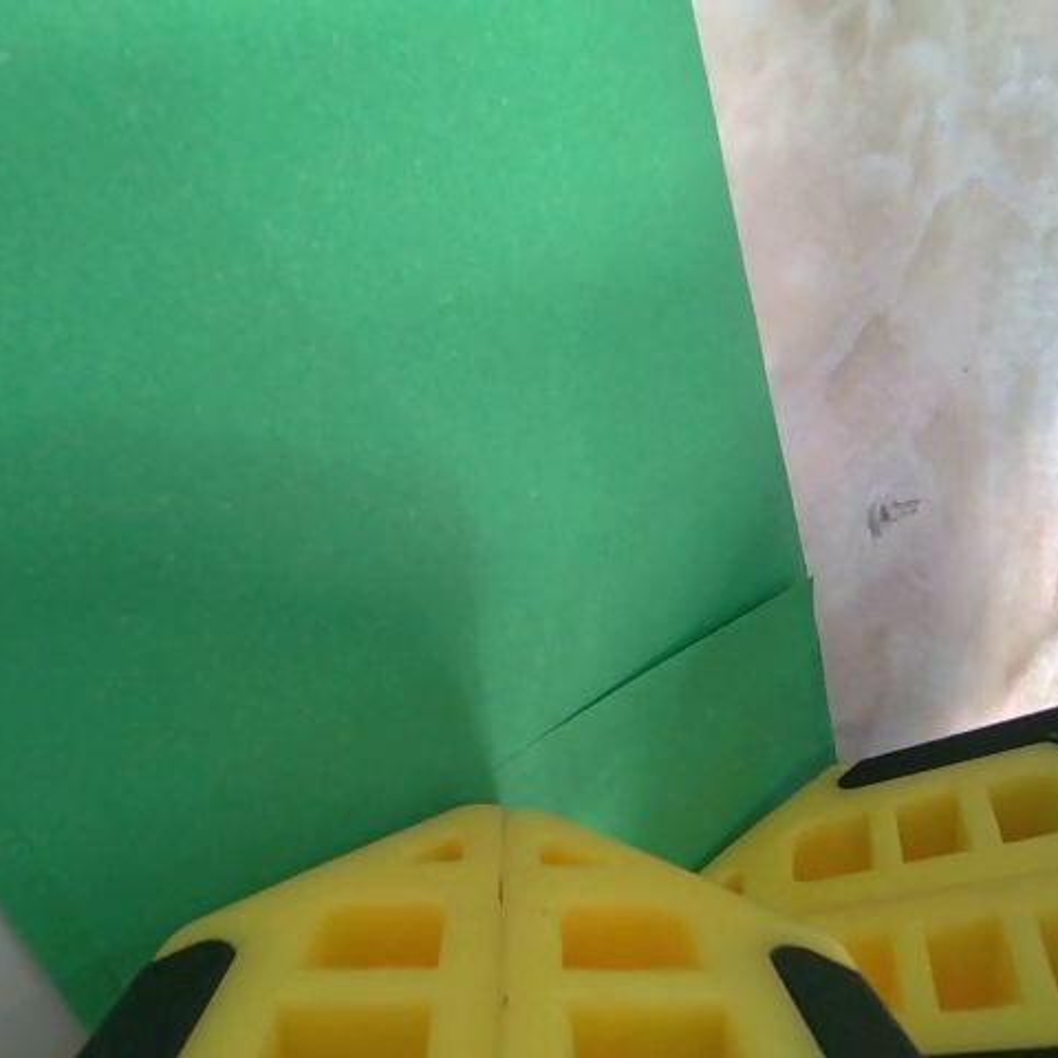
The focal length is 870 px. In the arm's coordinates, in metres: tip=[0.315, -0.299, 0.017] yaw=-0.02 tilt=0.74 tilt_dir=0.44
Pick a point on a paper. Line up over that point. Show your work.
Paper: at (289, 397)
Where the gripper would land: (488, 843)
Gap right in the picture ≈ -0.022 m
Gap up in the picture ≈ 0.048 m
Picture right, in the arm's axes = (cos(yaw), sin(yaw)) = (cos(-0.02), sin(-0.02)) = (1.000, -0.020)
Picture up, in the arm's axes = (-sin(yaw), cos(yaw)) = (0.020, 1.000)
Move = gap right × picture right + gap up × picture up = -0.022 × (1.000, -0.020) + 0.048 × (0.020, 1.000) = (-0.021, 0.048) m
Target = tip + move = (0.315, -0.299) + (-0.021, 0.048) = (0.294, -0.251) m
Distance to move = √((-0.021)² + 0.048²) = 0.052 m
Lined up to begin with (within 0.02 m)? 0.052 ≥ 0.02, so no
